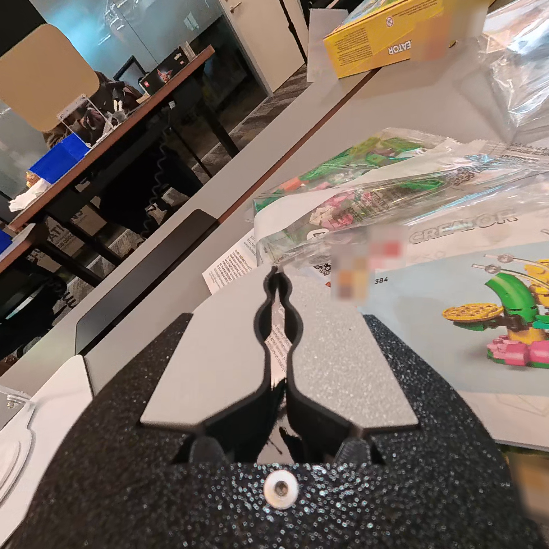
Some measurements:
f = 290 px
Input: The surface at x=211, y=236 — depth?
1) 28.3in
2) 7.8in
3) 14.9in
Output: 3
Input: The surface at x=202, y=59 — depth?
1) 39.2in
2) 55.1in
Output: 2
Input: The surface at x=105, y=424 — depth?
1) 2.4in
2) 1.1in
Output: 1
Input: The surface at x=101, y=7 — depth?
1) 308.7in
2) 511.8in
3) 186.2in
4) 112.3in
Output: 4
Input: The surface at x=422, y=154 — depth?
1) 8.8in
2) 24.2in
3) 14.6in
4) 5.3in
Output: 1
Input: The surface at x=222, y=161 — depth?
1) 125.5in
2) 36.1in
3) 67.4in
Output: 1
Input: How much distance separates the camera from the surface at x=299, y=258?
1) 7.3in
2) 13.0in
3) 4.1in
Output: 1
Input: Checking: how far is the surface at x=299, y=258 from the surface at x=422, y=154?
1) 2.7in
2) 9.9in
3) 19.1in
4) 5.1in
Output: 4
